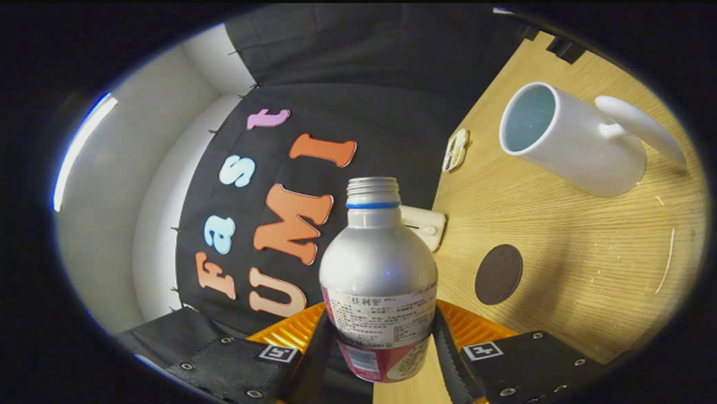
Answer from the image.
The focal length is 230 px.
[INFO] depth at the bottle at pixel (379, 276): 9 centimetres
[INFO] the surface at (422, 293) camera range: 10 centimetres
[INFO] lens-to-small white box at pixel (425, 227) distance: 56 centimetres
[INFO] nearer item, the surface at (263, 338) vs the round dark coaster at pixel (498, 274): the surface at (263, 338)
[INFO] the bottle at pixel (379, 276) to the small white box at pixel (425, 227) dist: 50 centimetres
